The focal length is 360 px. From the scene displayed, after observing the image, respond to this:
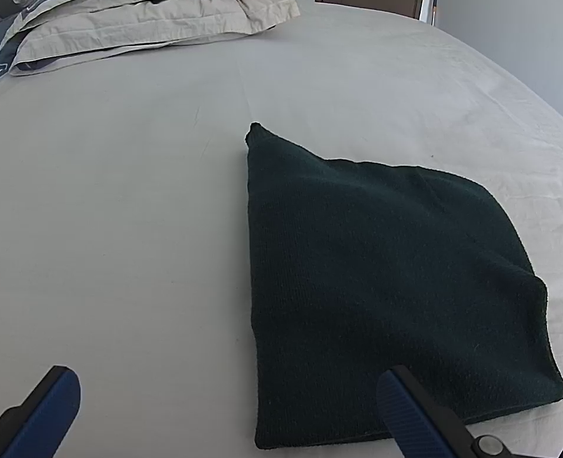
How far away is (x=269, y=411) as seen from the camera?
0.185 meters

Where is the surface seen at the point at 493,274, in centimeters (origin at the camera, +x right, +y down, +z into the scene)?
(16.9, 3.1, 24.8)

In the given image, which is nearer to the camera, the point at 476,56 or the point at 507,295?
the point at 507,295

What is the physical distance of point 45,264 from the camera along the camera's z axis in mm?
259

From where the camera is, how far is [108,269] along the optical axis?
264 mm

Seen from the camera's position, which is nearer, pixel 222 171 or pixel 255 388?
pixel 255 388

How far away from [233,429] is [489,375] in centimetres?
17.3

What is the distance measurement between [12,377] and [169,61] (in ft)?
2.095

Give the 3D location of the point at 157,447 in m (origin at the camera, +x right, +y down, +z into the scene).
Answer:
(-0.069, 0.128, 0.173)

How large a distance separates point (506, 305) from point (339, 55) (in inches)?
26.34

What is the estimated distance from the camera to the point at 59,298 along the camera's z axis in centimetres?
23.7

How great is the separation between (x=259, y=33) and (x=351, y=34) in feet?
0.940

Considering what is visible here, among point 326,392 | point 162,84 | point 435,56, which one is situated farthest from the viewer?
point 435,56

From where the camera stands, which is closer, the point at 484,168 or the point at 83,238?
the point at 83,238

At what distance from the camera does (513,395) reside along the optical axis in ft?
0.649

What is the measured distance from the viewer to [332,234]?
0.832 feet

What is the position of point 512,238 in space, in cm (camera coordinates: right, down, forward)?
(21.7, 0.4, 28.6)

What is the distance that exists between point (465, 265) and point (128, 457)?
0.268 metres

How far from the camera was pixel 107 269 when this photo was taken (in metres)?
0.264

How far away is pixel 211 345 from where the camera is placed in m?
0.228

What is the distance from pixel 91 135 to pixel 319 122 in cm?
30.9

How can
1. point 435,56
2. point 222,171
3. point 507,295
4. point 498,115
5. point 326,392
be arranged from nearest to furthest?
point 326,392 < point 507,295 < point 222,171 < point 498,115 < point 435,56

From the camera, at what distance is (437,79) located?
2.361 ft
